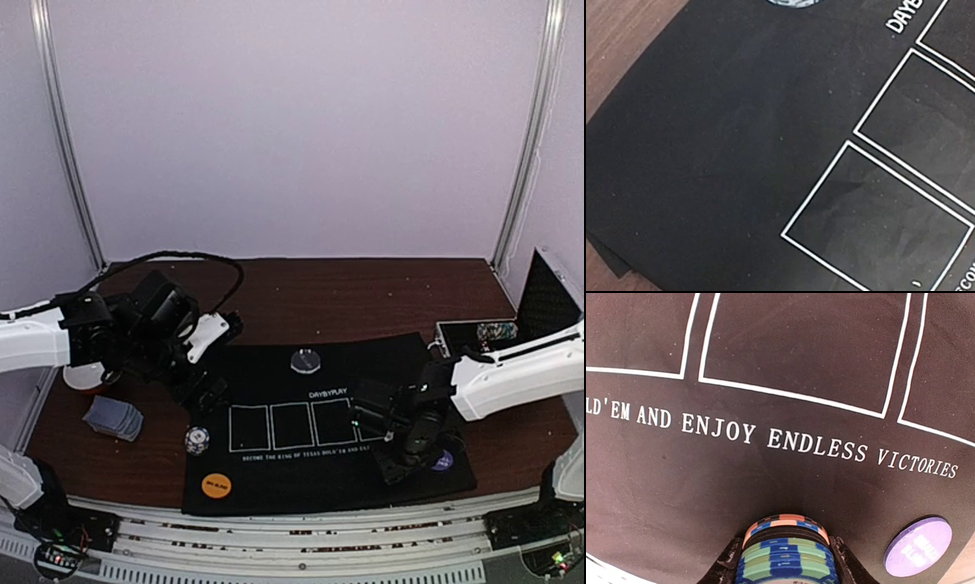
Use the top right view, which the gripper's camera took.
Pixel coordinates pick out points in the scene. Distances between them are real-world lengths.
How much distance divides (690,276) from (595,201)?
82mm

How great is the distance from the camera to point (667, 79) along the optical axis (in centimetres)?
25.1

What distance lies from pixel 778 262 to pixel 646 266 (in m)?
0.09

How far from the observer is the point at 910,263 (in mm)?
208

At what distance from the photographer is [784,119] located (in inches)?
9.29

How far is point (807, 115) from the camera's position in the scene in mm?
235

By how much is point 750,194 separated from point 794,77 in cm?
7.9

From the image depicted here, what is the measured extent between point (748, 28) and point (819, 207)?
0.426 feet

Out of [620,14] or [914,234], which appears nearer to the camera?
[914,234]

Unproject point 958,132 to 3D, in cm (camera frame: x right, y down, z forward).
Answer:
(11.2, -0.9, 22.0)

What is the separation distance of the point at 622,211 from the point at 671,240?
3.9 cm

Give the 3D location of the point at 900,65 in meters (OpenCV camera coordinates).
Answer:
(0.077, -0.053, 0.234)

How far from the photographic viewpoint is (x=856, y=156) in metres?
0.23

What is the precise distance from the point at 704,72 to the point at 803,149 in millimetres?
86

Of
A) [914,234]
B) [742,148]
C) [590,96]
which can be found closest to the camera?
[914,234]

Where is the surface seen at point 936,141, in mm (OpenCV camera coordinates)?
(96, -3, 221)

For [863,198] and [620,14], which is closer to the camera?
[863,198]

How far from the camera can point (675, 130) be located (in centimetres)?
24.2

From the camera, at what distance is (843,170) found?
22.5 cm

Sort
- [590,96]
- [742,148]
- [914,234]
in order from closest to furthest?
[914,234] < [742,148] < [590,96]

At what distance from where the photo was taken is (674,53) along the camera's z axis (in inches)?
10.07

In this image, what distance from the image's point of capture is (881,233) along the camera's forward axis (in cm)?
21.4

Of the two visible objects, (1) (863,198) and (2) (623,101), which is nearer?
(1) (863,198)
